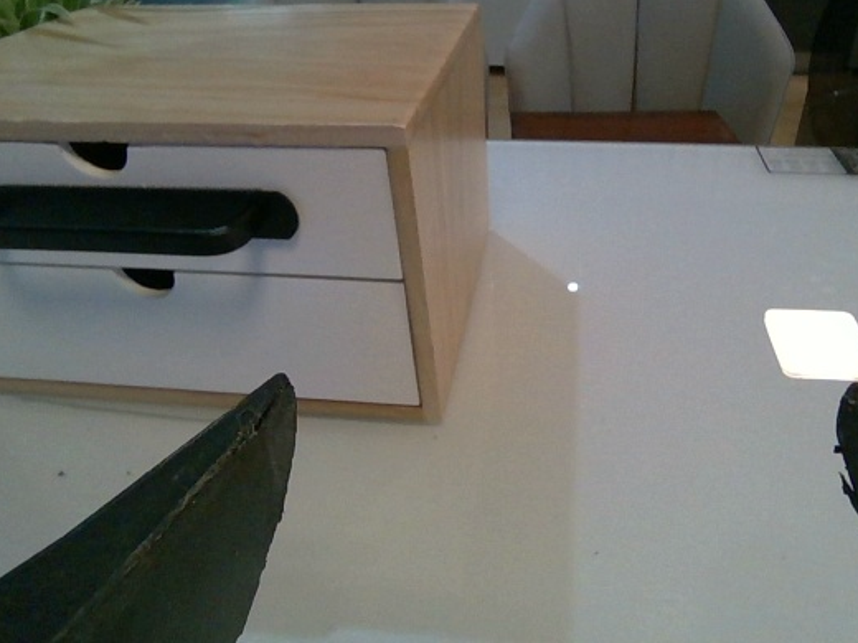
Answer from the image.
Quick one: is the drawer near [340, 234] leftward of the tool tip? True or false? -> True
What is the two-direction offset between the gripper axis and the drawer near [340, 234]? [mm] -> left 102 and down 100
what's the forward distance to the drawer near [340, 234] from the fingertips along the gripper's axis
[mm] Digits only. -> 239
